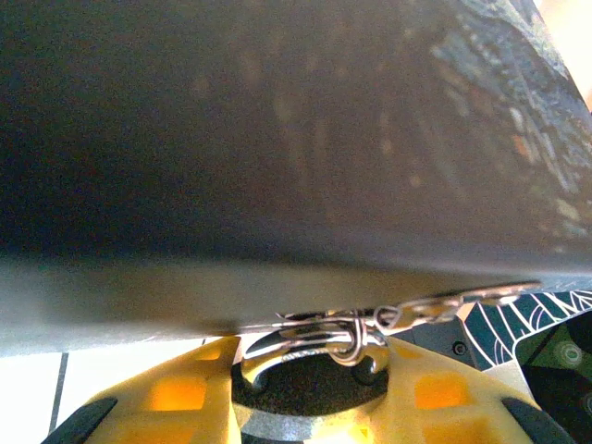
From the viewpoint of this photo, the dark blue box located at (x=277, y=139) is 0.049 m away.
Along the camera's viewing axis, the tiny padlock located at (x=310, y=375) is 0.076 m out.
Relative to the camera, point (x=330, y=73) sits at a depth of 0.056 m.
